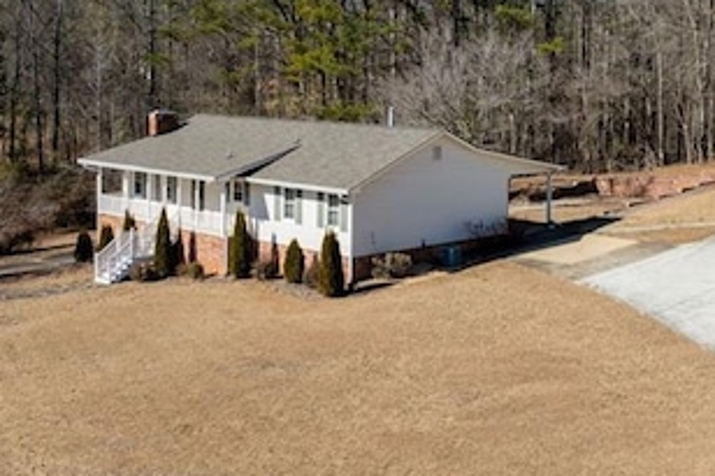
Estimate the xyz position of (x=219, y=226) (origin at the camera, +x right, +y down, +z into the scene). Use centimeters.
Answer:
(-399, -38, 2828)

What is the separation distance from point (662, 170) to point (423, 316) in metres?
22.2

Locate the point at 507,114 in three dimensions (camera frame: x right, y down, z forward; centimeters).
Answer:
(609, -502, 3729)

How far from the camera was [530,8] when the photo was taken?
142 feet

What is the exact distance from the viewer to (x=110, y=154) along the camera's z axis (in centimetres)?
3361

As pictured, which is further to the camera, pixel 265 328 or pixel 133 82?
pixel 133 82

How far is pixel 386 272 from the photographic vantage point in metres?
25.3

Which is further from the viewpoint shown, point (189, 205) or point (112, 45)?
point (112, 45)

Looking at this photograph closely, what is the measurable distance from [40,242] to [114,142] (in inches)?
518

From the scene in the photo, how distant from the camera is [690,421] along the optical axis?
1356 centimetres

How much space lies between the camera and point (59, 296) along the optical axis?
2721cm

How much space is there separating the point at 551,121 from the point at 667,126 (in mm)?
9519

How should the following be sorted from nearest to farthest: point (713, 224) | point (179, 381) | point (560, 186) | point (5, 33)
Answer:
point (179, 381) < point (713, 224) < point (560, 186) < point (5, 33)

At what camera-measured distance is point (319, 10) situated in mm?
41741

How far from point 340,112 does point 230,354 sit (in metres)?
23.7

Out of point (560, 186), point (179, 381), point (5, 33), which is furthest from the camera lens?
point (5, 33)

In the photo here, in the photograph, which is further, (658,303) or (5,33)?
(5,33)

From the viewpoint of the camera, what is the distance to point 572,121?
144 ft

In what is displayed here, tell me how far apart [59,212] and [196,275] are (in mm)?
13005

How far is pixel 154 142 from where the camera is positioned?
3357 cm

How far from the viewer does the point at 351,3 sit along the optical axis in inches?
1852

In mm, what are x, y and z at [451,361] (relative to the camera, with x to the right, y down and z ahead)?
(1765, 2273, 17369)

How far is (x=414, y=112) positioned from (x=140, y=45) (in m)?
20.3
